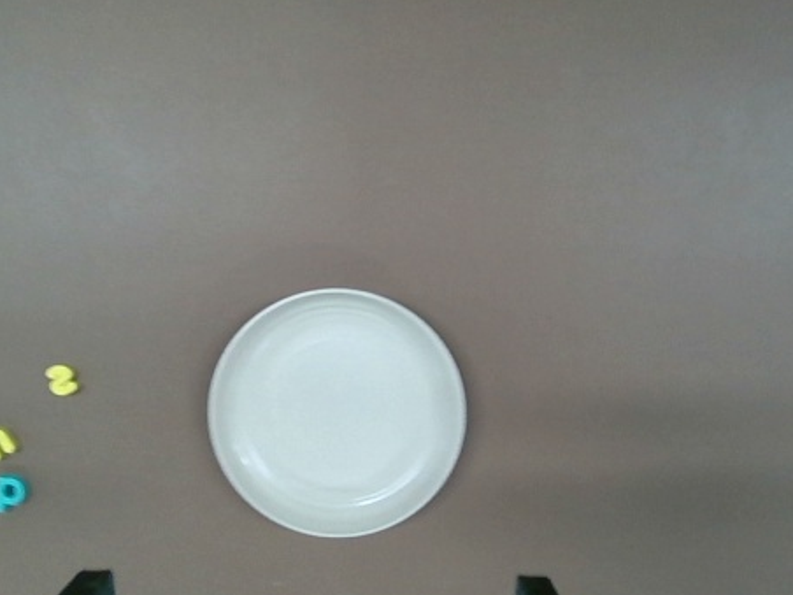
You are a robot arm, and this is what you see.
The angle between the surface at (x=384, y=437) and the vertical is 88°.
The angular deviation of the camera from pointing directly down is 4°.
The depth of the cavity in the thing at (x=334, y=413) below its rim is 16 millimeters.
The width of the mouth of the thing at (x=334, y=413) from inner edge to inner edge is 182 millimeters.
